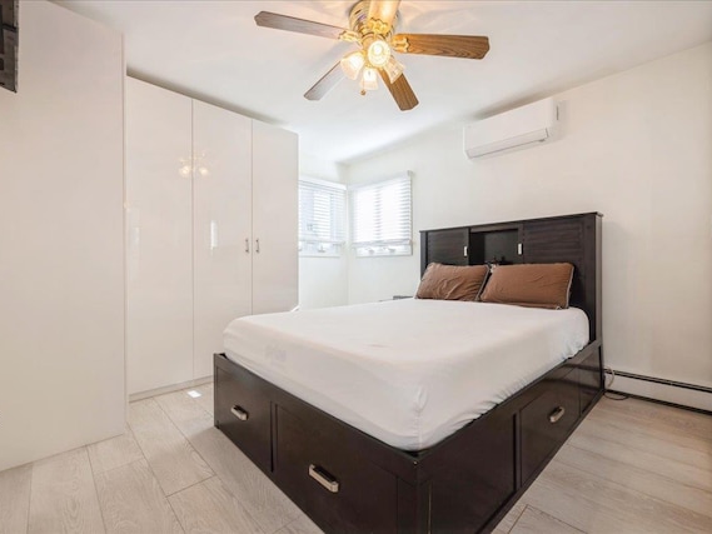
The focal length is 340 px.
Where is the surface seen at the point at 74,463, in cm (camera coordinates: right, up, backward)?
(-139, -98, -176)

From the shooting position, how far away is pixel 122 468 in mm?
1693

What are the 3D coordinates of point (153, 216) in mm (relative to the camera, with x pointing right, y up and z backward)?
(-1531, 382, -2659)

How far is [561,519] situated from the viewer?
125 cm

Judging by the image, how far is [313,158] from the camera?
172 inches

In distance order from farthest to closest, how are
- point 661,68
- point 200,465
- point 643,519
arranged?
point 661,68
point 200,465
point 643,519

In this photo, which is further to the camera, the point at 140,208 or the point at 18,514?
the point at 140,208

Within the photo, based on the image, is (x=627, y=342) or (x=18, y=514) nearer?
(x=18, y=514)

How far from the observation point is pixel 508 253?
2.97 m

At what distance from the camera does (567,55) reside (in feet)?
7.36

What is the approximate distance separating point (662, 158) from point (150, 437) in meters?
3.75

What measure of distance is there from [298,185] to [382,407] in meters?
3.15

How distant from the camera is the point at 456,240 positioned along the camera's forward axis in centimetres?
325

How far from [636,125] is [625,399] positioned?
1992mm

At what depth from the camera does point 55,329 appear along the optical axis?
1858 mm

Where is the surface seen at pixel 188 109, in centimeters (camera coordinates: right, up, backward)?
(-135, 128, -282)

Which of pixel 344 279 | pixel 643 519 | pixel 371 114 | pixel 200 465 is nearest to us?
pixel 643 519

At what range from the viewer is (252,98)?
9.73 feet

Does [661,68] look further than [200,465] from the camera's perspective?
Yes

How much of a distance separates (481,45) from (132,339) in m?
2.95

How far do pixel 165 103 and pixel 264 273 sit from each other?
1579 millimetres

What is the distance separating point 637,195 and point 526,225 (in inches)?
30.0

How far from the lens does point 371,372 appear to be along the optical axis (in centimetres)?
111
